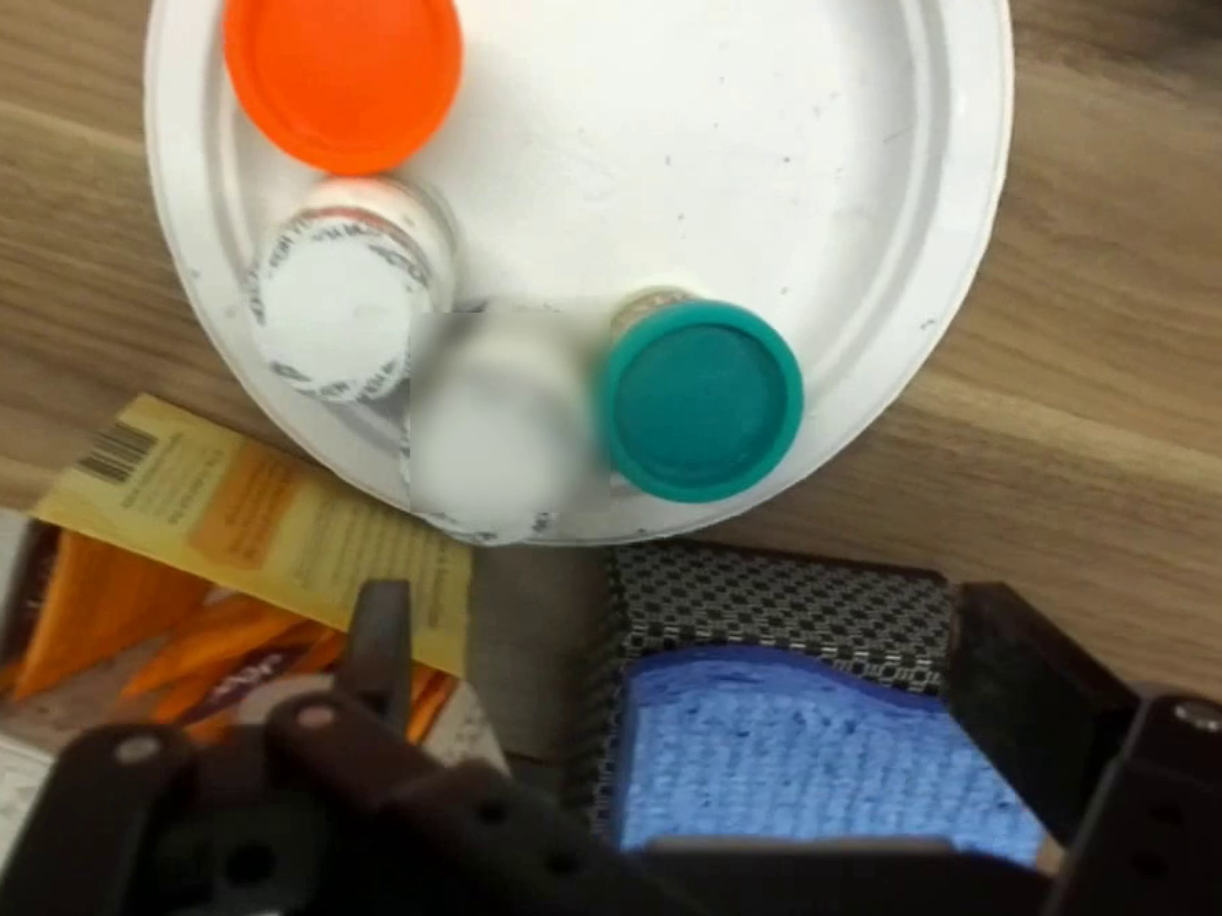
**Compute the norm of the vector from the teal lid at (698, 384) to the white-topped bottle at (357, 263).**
3.6 inches

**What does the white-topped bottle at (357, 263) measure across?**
1.4 inches

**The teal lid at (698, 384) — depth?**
9.7 inches

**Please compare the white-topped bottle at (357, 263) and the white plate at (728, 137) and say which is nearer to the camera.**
The white-topped bottle

